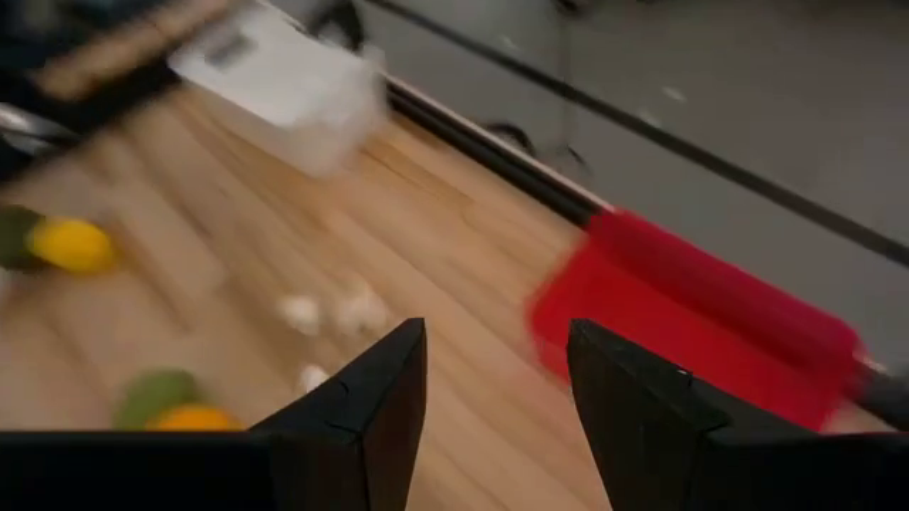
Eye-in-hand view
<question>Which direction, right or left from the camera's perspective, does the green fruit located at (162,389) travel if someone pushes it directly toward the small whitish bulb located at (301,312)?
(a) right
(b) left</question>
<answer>a</answer>
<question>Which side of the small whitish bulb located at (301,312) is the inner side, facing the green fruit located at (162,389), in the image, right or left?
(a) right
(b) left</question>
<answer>b</answer>
